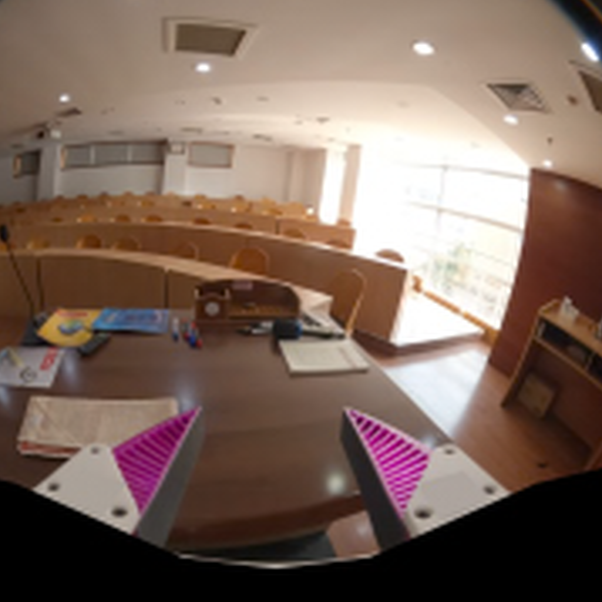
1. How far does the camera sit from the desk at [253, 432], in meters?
0.587 m
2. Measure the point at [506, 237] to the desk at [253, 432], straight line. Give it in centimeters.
462.6 cm
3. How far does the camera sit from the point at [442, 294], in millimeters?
4862 mm
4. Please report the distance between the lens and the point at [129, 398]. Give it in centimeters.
58.7 cm
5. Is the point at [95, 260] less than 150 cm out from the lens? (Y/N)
N
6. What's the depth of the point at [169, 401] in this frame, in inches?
23.6 in
